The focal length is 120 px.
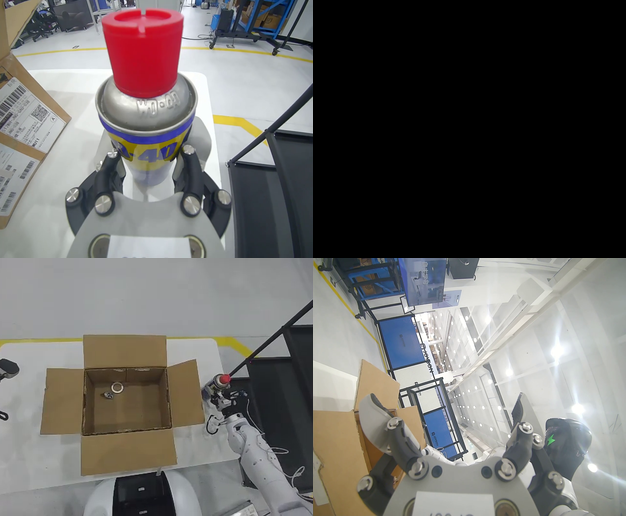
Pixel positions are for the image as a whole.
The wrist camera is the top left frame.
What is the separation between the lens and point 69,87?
346 millimetres

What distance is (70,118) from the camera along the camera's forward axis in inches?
10.76

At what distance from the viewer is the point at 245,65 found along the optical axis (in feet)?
4.666

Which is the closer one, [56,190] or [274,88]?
[56,190]

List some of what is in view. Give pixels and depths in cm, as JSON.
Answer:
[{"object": "spray can", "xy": [146, 117], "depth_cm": 6.1}]

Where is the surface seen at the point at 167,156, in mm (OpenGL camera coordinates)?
(12, -25, -89)

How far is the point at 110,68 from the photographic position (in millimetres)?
1637

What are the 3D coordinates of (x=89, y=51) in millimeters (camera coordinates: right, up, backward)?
(-1131, 1338, -2065)

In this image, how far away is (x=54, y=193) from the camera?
7.38 inches

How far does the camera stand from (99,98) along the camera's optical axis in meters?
0.072

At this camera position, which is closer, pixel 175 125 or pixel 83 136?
pixel 175 125

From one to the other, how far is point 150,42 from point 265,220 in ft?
2.832

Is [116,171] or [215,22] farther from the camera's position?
[215,22]

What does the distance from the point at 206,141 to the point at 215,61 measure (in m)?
1.861

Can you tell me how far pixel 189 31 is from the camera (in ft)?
7.494

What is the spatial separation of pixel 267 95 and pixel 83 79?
156.6cm

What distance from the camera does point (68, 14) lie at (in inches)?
106.13

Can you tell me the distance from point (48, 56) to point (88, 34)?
1060 millimetres
